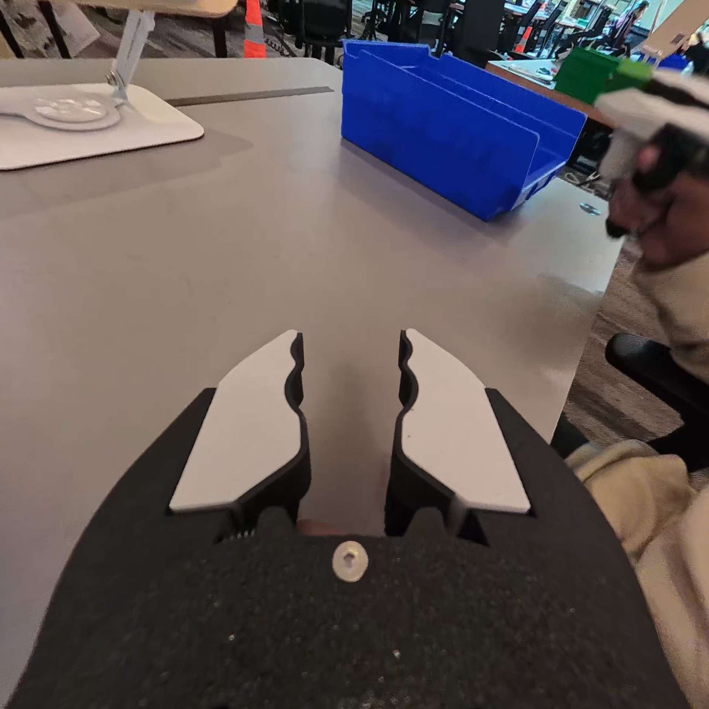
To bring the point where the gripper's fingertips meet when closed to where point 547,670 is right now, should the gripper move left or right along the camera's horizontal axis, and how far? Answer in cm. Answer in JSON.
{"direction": "right", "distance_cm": 2.6}

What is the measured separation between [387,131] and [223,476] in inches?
18.63

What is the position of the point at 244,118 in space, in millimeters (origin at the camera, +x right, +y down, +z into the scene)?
(-157, -337, 425)

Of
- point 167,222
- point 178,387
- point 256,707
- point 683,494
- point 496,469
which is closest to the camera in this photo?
point 256,707

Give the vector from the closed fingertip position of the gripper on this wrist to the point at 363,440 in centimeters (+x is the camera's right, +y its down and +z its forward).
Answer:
(0.7, 6.3, 4.3)

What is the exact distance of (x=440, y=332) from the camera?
25.5 centimetres

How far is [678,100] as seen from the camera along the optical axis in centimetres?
25.0

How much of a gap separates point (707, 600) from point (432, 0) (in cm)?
398.1

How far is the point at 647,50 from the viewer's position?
1.625 metres

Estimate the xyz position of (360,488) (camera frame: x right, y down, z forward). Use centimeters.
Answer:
(0.3, 7.6, 17.0)

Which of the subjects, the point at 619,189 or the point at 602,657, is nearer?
the point at 602,657

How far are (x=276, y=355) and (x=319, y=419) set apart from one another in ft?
0.303

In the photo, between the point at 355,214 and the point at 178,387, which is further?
the point at 355,214

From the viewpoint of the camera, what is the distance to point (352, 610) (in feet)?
0.143

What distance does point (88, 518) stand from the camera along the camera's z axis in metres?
0.138

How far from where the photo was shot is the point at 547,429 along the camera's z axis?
21.8 cm

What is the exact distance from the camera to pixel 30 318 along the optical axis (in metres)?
0.188

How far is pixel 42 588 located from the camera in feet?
0.401

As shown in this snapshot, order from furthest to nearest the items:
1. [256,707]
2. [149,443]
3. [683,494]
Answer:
[683,494] → [149,443] → [256,707]

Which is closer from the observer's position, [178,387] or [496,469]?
[496,469]

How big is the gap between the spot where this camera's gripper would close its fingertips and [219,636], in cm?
11.4

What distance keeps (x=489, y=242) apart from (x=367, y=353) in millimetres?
246

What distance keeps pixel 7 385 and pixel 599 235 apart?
2.121 ft

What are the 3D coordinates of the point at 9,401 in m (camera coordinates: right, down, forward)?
(-0.184, 0.025, 0.159)

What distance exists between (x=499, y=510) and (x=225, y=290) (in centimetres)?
23.2

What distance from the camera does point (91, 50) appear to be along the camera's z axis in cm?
229.5

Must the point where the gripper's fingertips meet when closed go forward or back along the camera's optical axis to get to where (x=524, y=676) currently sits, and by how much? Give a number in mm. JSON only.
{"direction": "back", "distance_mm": 105}
